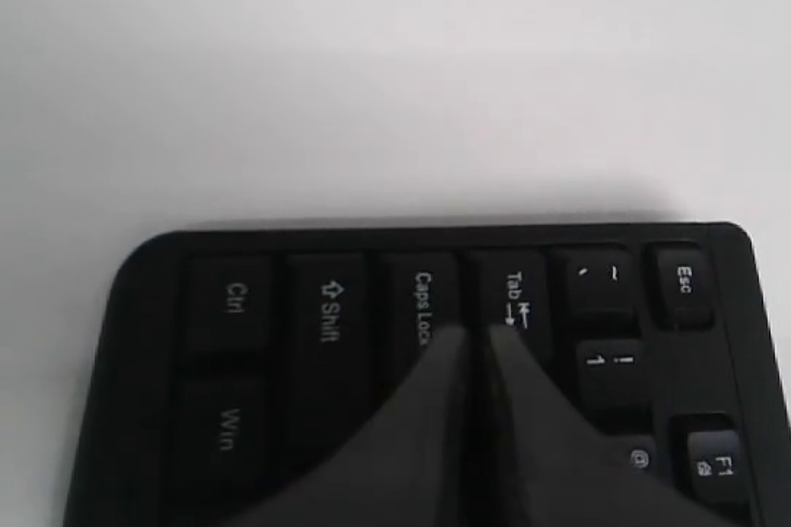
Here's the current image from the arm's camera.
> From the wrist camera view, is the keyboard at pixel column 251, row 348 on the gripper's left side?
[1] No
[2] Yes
2
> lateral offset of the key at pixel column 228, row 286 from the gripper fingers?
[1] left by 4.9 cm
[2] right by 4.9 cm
1
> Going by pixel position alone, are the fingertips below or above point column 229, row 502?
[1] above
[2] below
1
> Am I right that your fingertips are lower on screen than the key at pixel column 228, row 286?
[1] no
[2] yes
2
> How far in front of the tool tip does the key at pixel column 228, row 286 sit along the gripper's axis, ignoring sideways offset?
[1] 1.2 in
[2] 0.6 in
1
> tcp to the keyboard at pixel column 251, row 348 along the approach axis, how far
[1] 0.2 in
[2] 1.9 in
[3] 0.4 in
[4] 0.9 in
4
